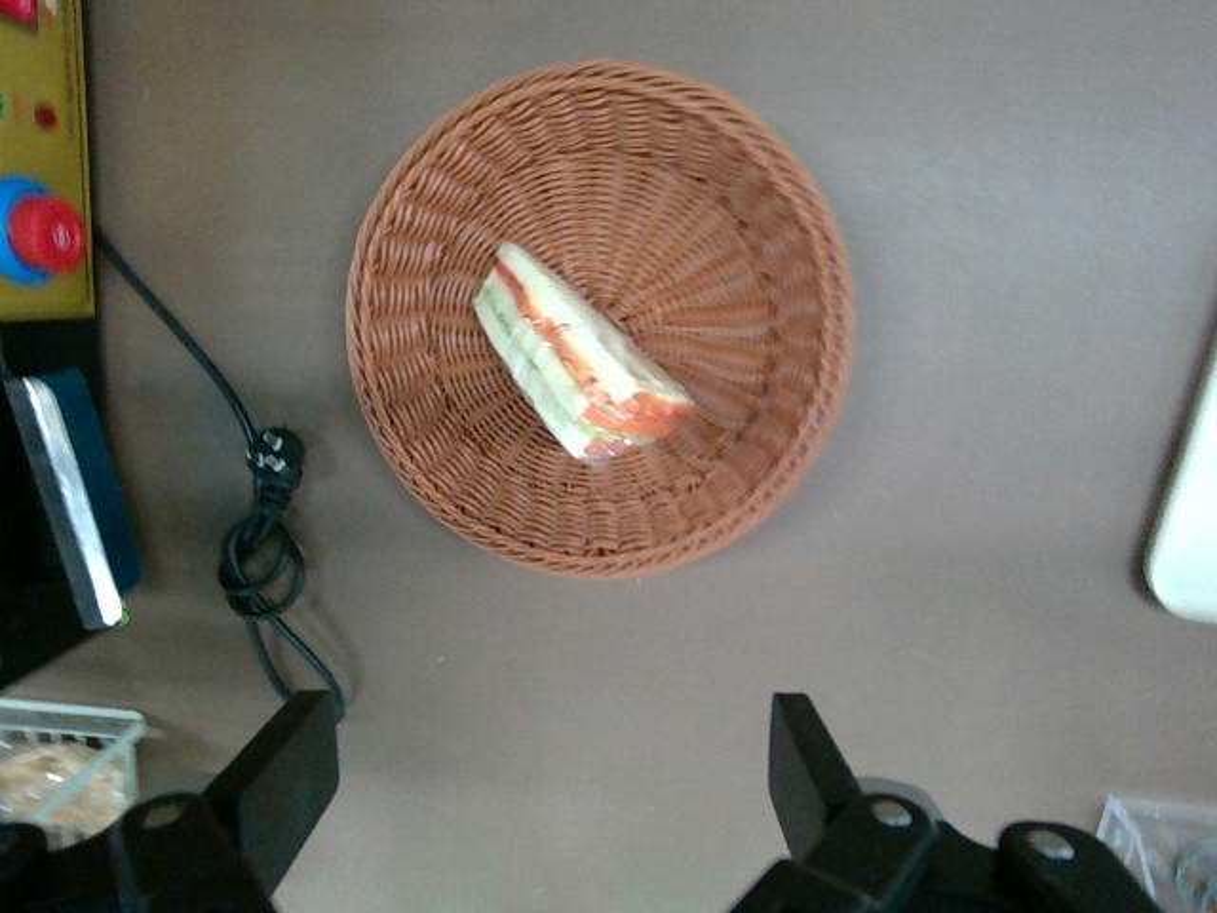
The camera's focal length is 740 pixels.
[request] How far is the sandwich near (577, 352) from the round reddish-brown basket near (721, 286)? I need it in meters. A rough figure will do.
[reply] Close to 0.12 m.
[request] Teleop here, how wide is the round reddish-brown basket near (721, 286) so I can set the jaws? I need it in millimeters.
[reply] About 291 mm across.
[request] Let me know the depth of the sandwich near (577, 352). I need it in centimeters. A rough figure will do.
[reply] Roughly 38 cm.
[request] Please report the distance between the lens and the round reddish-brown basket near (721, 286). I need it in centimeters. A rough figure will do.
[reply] Somewhere near 45 cm.
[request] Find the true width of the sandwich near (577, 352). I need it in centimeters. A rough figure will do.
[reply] About 6 cm, judging by the image.
